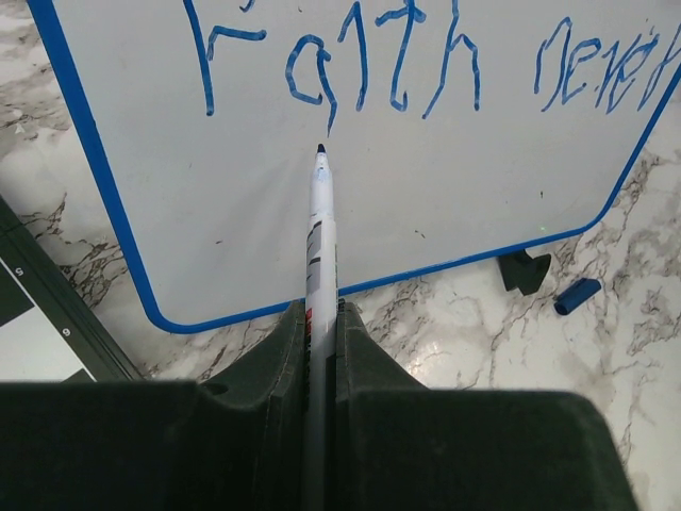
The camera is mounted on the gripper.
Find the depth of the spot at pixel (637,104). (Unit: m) 0.233 meters.
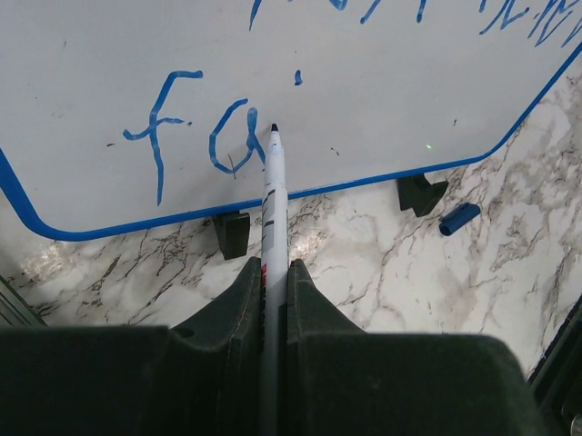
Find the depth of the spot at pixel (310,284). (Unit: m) 0.113 meters.
